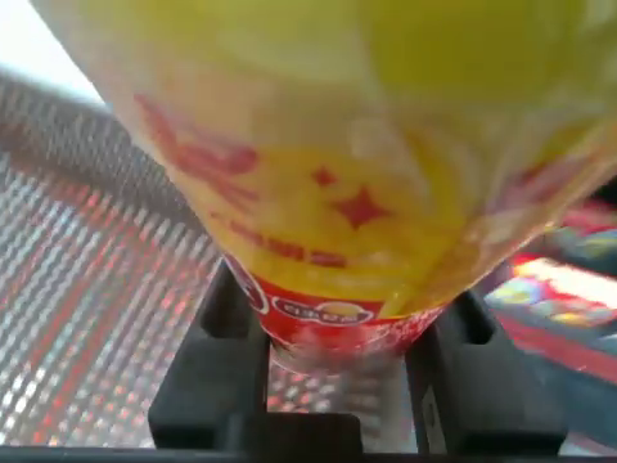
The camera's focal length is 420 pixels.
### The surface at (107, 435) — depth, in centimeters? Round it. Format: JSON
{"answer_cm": 27}

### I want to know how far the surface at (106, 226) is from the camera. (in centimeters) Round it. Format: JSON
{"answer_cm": 32}

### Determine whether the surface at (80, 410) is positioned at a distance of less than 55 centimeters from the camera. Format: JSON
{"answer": true}

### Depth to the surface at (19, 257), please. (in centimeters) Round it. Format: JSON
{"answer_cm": 31}

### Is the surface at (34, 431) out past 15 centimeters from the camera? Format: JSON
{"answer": true}

